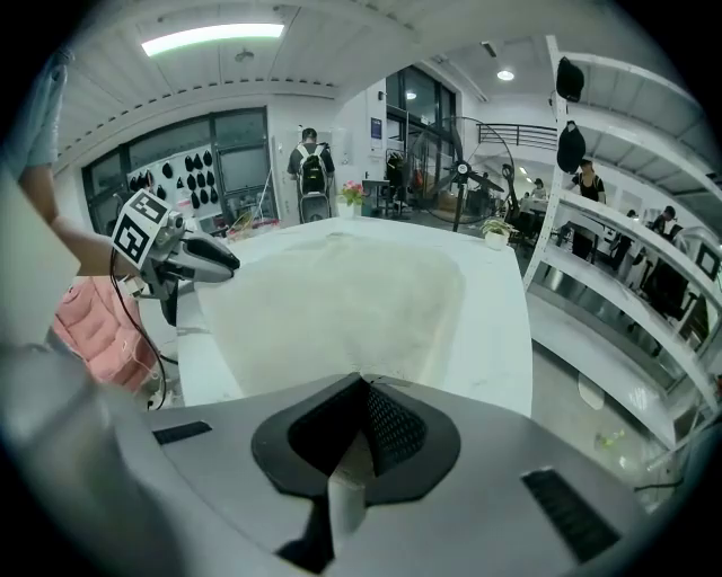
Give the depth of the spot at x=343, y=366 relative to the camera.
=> 124 mm
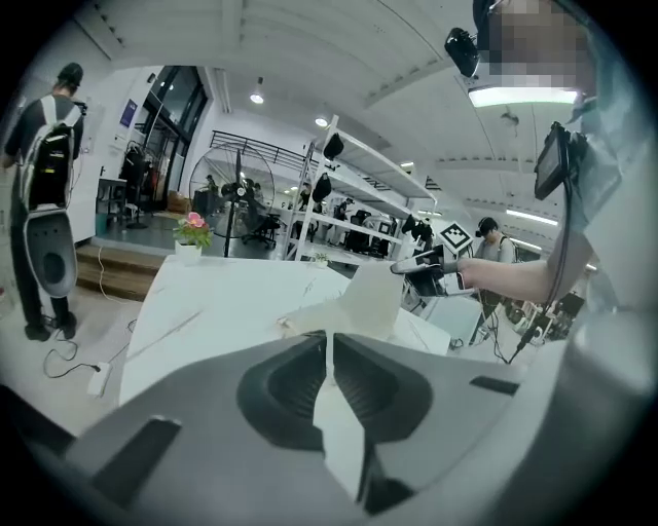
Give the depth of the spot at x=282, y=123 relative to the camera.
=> 5404 mm
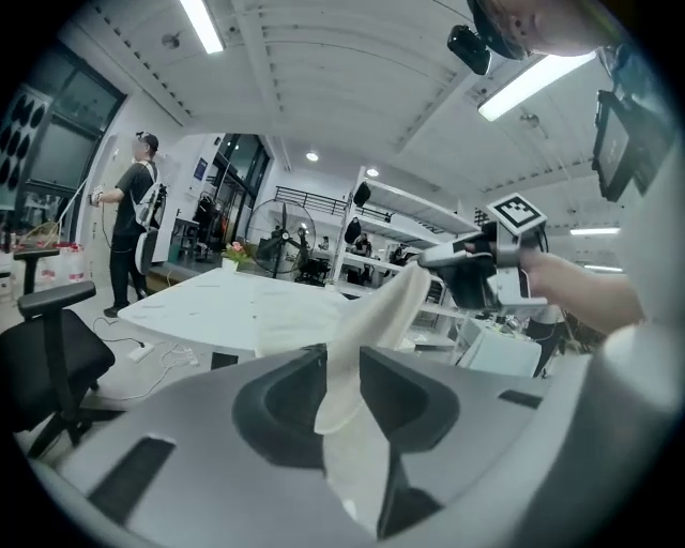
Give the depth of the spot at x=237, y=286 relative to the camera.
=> 565 mm
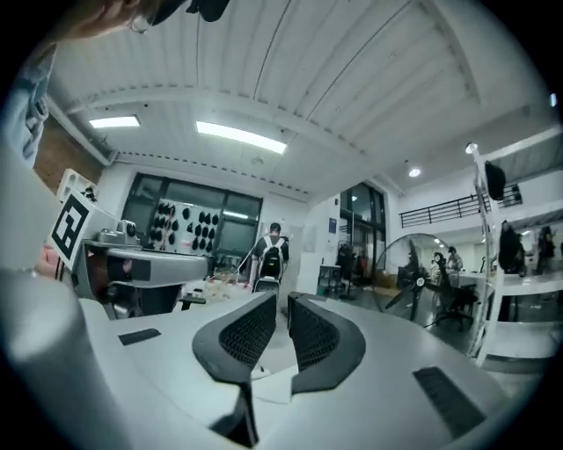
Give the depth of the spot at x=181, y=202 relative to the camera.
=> 2754 mm
